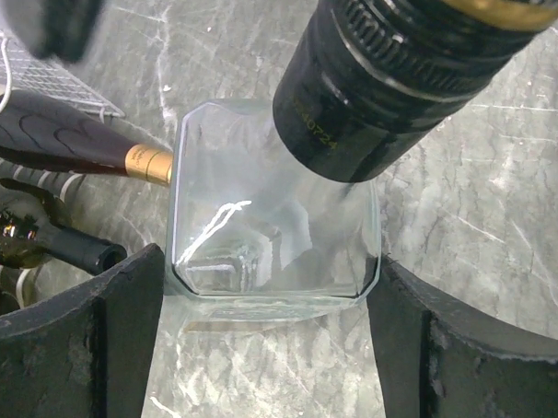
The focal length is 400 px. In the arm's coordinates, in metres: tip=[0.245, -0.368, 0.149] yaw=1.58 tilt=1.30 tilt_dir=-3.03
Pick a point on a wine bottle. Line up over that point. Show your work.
Wine bottle: at (71, 134)
Spot straight below the gripper: (269, 257)
Error right in the picture ≈ -0.227 m
Error up in the picture ≈ 0.155 m
Picture right, in the arm's axes = (cos(yaw), sin(yaw)) = (cos(1.58), sin(1.58)) = (-0.009, 1.000)
Picture up, in the arm's axes = (-sin(yaw), cos(yaw)) = (-1.000, -0.009)
Move = error right * picture right + error up * picture up = -0.227 * (-0.009, 1.000) + 0.155 * (-1.000, -0.009) = (-0.153, -0.228) m
New position = tip + move = (0.245, -0.368) + (-0.153, -0.228) = (0.092, -0.596) m
Length of the move = sqrt((-0.153)^2 + (-0.228)^2) = 0.275 m
Lined up already (within 0.02 m)? 0.275 >= 0.02, so no
